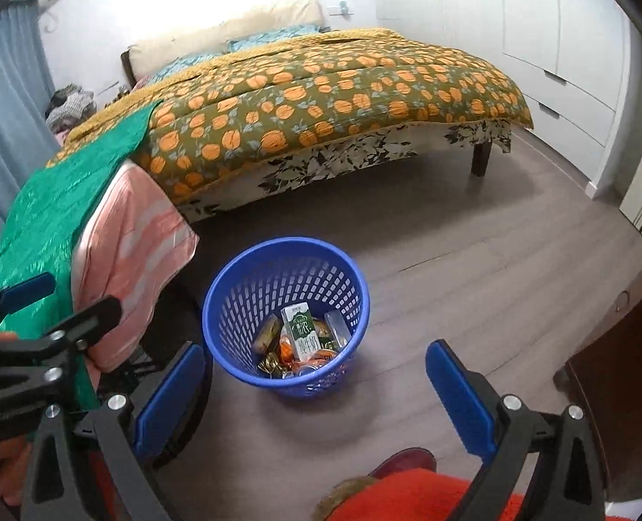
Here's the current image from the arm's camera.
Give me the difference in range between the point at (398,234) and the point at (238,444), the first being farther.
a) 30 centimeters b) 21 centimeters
a

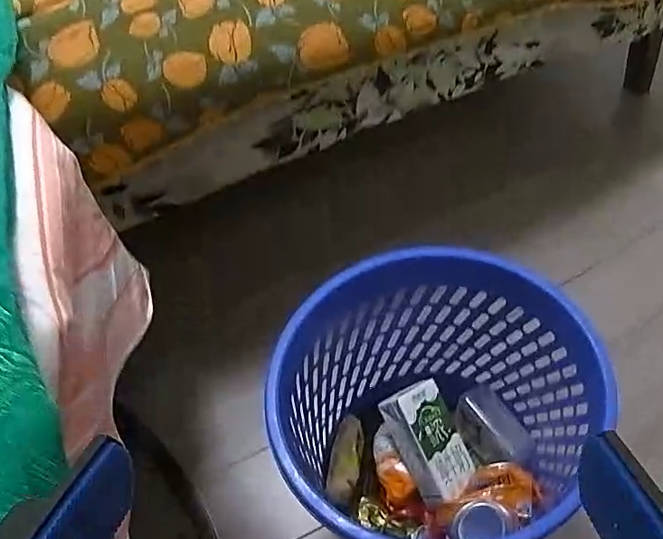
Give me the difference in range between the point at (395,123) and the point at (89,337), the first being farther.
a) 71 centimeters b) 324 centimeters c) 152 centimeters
a

